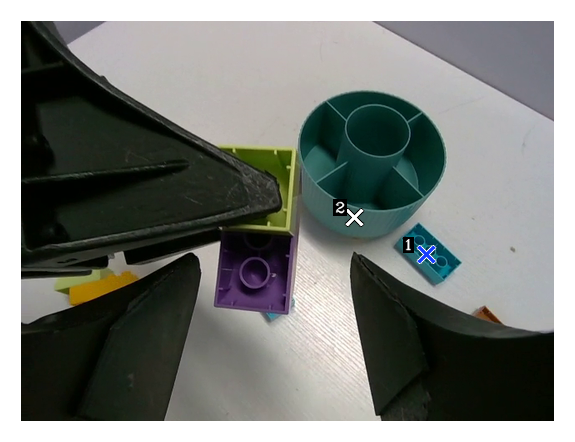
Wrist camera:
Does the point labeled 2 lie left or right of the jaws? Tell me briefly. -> Right!
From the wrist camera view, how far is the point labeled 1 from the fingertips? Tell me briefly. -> It's 280 millimeters.
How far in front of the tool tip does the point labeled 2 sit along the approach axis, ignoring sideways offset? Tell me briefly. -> Looks like 127 millimeters.
